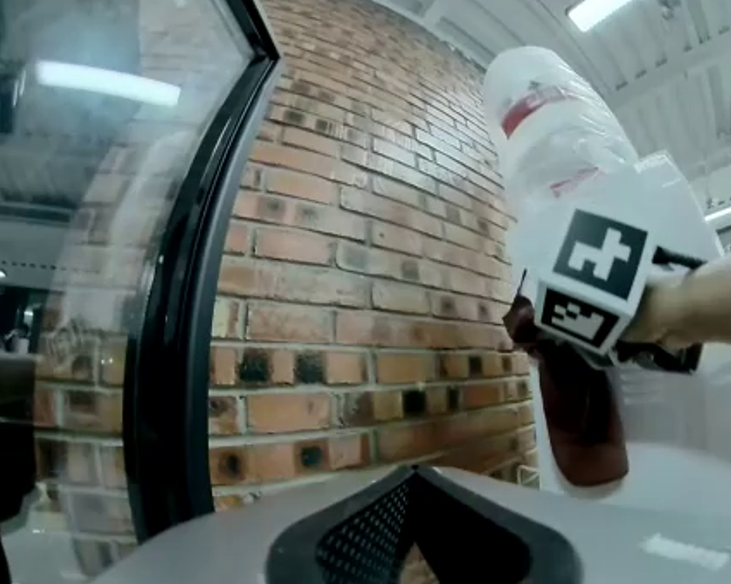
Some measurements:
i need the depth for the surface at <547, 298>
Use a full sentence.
Looking through the camera, the surface at <547, 298> is about 15.5 cm away.
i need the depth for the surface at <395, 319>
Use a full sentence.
Looking through the camera, the surface at <395, 319> is about 43.0 cm away.
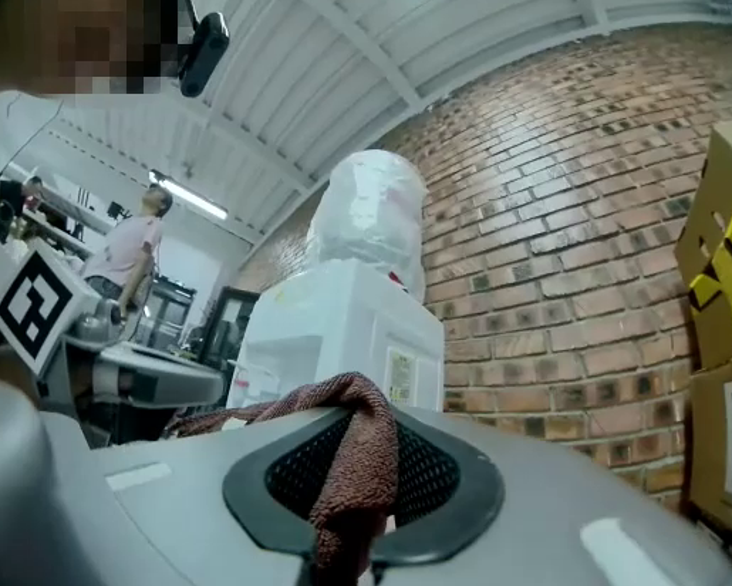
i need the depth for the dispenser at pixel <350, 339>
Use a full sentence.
Looking through the camera, the dispenser at pixel <350, 339> is about 21.9 cm away.
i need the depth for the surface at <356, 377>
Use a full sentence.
Looking through the camera, the surface at <356, 377> is about 10.2 cm away.
